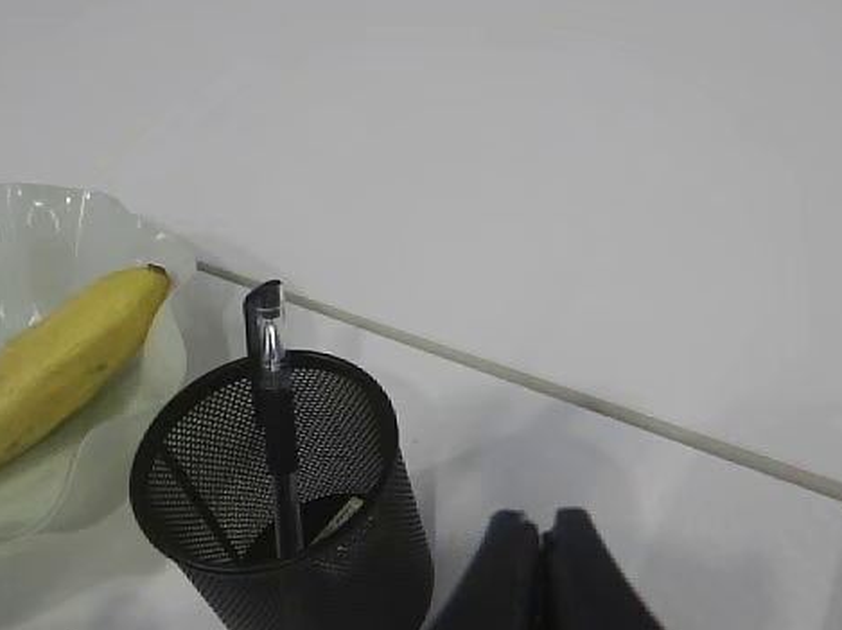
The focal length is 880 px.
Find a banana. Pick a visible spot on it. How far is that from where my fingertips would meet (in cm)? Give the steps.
Where the fingertips would meet: at (533, 536), depth ≈ 12.1 cm
Banana: at (54, 370), depth ≈ 39.0 cm
Forward = object depth - fingertip depth = 39.0 - 12.1 = 26.9 cm
Right of the fingertips ≈ -21.3 cm
Down from the fingertips ≈ -1.7 cm
Straight-line distance = √(forward² + right² + down²) = √(26.9² + (-21.3)² + (-1.7)²) = 34.4 cm
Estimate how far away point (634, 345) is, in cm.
43.5
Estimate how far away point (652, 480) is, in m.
0.386
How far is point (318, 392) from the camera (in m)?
0.315
